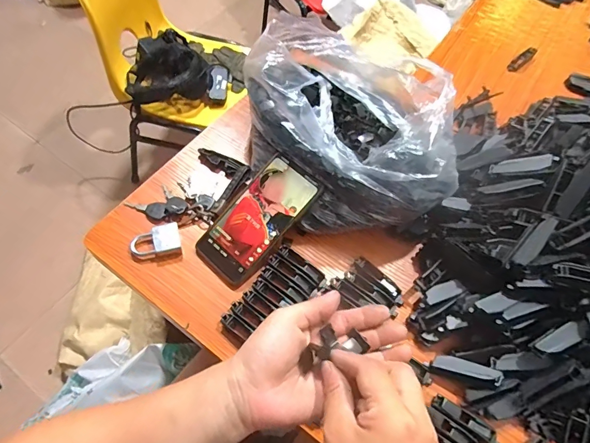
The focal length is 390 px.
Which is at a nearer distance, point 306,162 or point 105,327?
point 306,162

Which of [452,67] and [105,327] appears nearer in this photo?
[452,67]

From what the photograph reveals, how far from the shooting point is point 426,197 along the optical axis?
1.536ft

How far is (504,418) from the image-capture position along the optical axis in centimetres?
43.8

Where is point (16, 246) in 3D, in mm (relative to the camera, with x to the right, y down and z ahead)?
(-859, 76, 1113)

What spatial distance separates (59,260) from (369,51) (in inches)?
48.29

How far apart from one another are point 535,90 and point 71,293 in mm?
1159

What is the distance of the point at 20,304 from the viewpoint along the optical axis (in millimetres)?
1090

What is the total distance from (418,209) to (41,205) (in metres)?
1.19

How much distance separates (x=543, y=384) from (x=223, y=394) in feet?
1.15

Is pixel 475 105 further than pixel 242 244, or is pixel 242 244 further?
pixel 475 105

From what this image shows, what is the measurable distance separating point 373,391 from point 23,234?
4.129 feet

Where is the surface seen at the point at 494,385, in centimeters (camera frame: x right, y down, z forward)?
(20.8, 17.3, 43.0)

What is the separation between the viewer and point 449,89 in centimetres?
49.1

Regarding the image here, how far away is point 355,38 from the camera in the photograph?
1.28 metres

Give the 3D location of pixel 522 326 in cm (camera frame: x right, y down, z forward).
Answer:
(24.4, 11.3, 44.4)

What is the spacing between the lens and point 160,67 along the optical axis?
979 millimetres

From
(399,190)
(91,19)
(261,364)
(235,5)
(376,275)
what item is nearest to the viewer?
(261,364)

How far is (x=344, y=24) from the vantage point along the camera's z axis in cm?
128.3

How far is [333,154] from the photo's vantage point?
0.45 metres

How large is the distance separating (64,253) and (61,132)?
0.41m

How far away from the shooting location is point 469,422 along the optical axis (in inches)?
17.01

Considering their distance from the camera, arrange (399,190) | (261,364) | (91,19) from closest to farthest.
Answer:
(261,364) → (399,190) → (91,19)
